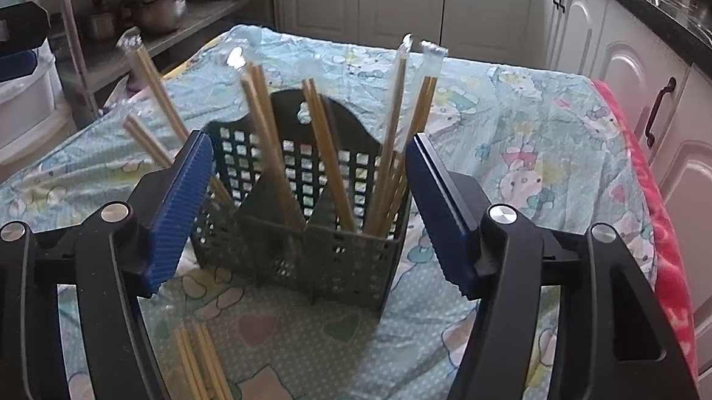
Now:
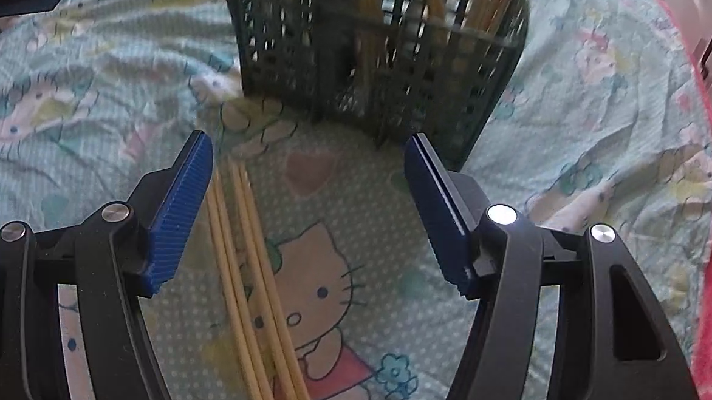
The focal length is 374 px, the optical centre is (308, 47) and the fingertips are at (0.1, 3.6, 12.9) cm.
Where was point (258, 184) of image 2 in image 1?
[217, 340]
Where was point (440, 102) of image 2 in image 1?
[352, 275]
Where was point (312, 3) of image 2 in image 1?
[241, 209]
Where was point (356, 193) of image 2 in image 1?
[295, 342]
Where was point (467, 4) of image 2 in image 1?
[372, 188]
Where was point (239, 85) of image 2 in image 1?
[194, 258]
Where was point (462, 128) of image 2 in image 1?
[375, 288]
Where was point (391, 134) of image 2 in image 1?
[321, 294]
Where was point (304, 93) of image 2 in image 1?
[246, 265]
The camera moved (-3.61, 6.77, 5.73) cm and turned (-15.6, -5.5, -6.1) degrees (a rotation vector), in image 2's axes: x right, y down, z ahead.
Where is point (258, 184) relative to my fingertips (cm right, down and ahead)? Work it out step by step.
Same point in image 1: (217, 340)
Lens distortion: too large to triangulate
Depth by eye ~ 22.0 cm
Right of the camera ~ -3.1 cm
Down from the camera ~ 8.6 cm
Offset = (right, down, depth) - fingertips = (-3.1, 8.6, 22.0) - (0.1, 3.6, 12.9) = (-3.2, 5.0, 9.1) cm
Would closing now pinch that exact spot? no
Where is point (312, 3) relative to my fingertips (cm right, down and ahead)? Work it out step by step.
Same point in image 1: (241, 209)
Lens distortion: too large to triangulate
Depth by eye ~ 20.4 cm
Right of the camera = (x - centre x) * depth / focal length = (312 - 308) * 20.4 / 374 = 0.2 cm
Down from the camera = (y - centre y) * depth / focal length = (3 - 47) * 20.4 / 374 = -2.4 cm
Offset = (right, down, depth) - fingertips = (0.2, -2.4, 20.4) - (0.1, 3.6, 12.9) = (0.1, -6.0, 7.5) cm
Would closing now pinch that exact spot? no
